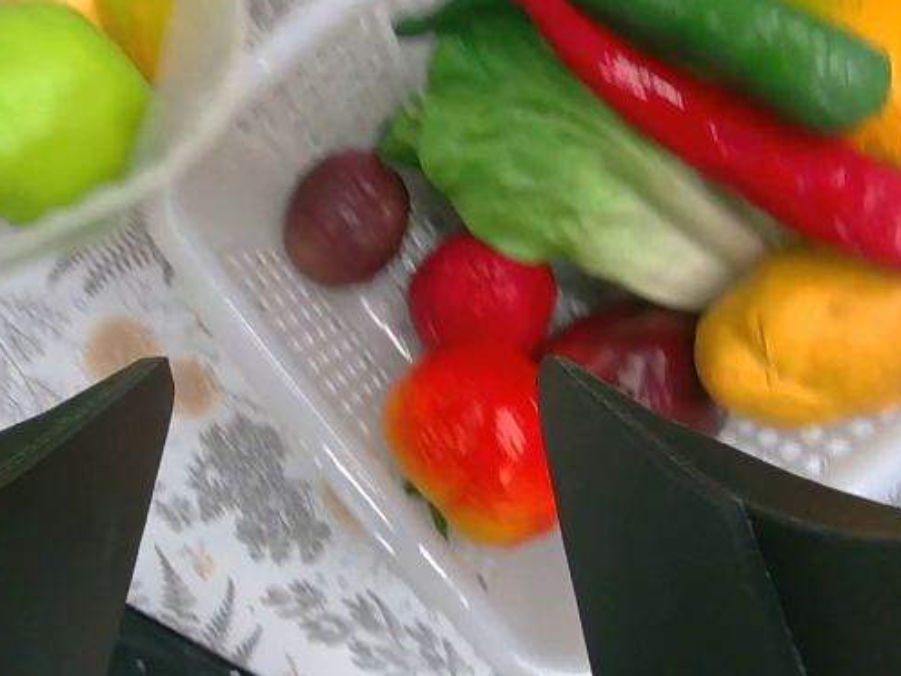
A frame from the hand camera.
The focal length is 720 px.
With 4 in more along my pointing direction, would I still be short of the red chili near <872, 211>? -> Nope.
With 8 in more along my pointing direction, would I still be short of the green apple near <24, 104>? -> Nope.
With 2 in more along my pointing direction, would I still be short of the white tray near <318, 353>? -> Yep.
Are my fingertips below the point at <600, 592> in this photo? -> Nope.
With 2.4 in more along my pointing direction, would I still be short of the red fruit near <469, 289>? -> Yep.
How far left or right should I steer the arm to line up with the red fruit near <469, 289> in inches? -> Right 1.8 in.
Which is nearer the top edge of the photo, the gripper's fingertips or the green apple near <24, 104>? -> The green apple near <24, 104>.
